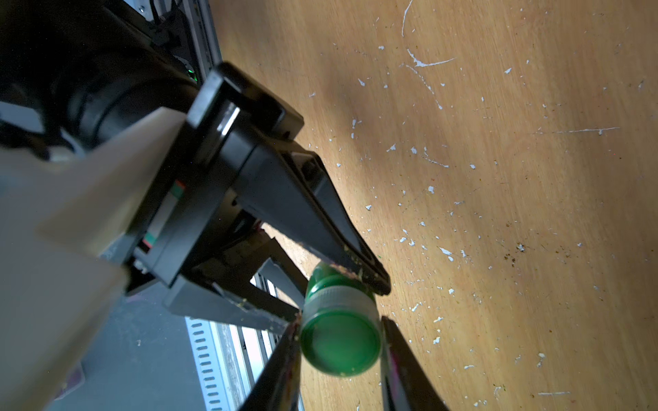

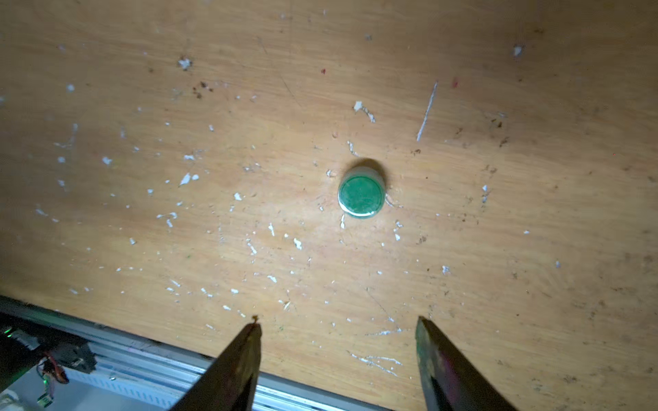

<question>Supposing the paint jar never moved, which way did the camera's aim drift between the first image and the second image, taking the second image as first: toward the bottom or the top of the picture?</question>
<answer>the top</answer>
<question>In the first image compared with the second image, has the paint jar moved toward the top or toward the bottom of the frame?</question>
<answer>toward the bottom</answer>
